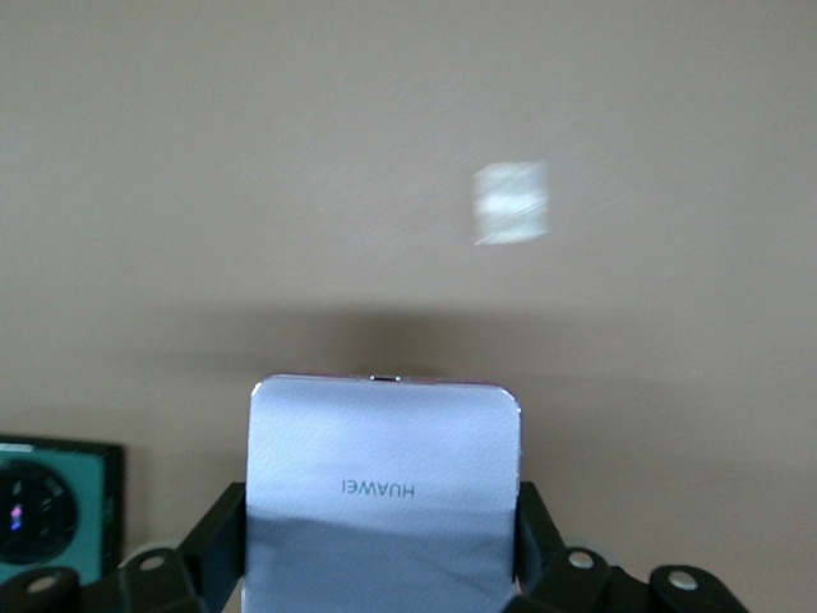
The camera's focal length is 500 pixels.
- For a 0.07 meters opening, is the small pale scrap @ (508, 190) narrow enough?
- Yes
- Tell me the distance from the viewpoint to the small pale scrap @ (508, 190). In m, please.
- It's roughly 0.20 meters from the lens.
